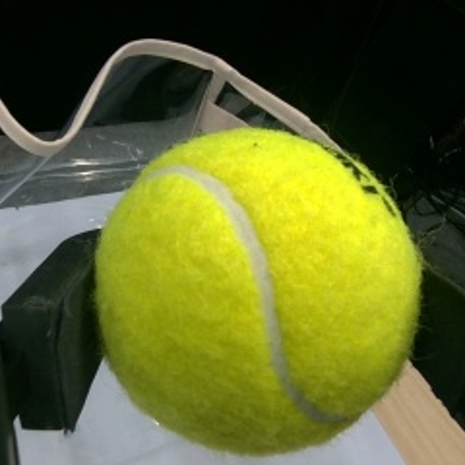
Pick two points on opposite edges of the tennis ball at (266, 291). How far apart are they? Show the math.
Actual size ≈ 6.0 cm
Edges: (95, 291), (419, 291)
Size in pixels = 419 - 95 = 324 px
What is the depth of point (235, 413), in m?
0.07
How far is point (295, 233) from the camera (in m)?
0.07
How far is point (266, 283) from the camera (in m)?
0.06
